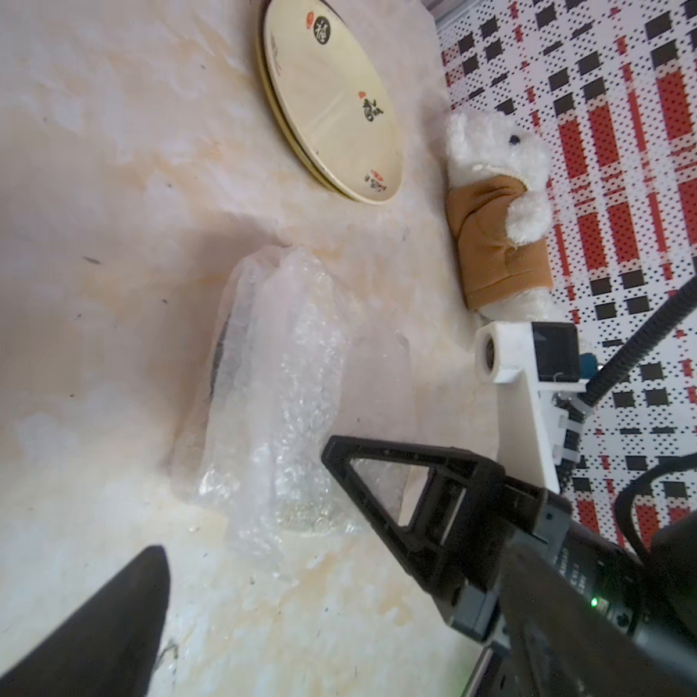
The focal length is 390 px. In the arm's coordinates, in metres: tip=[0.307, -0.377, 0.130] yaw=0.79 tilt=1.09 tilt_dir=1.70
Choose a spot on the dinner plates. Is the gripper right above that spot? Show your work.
Dinner plates: pixel (333, 108)
Spot straight below the gripper: (129, 529)
Error right in the picture: about 0.105 m
Error up in the picture: about 0.283 m
Picture right, in the arm's axes = (cos(yaw), sin(yaw)) = (cos(0.79), sin(0.79)) = (0.704, 0.710)
Picture up, in the arm's axes = (-sin(yaw), cos(yaw)) = (-0.710, 0.704)
Move = error right * picture right + error up * picture up = 0.105 * (0.704, 0.710) + 0.283 * (-0.710, 0.704) = (-0.127, 0.274) m
Target = tip + move = (0.307, -0.377) + (-0.127, 0.274) = (0.180, -0.103) m
Length of the move = sqrt((-0.127)^2 + 0.274^2) = 0.302 m
Lined up (within 0.02 m)? 0.302 >= 0.02, so no
